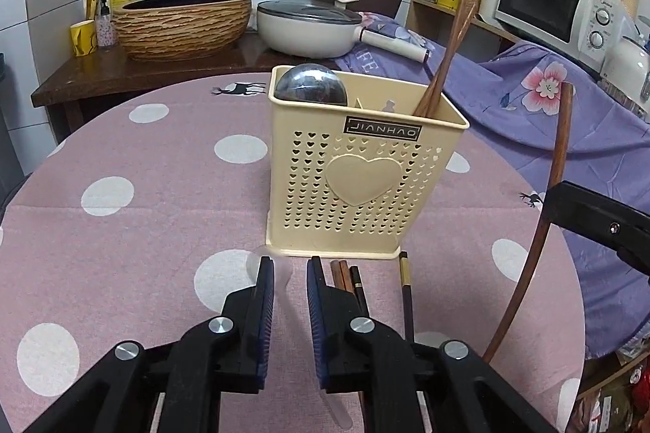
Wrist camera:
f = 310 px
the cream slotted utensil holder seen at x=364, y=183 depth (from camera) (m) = 0.224
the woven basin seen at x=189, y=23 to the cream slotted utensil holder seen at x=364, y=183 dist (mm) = 589
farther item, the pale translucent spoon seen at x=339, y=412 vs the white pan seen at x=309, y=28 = white pan
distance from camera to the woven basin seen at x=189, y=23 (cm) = 59.6
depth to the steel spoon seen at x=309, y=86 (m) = 0.187
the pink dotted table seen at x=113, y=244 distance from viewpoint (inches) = 10.6
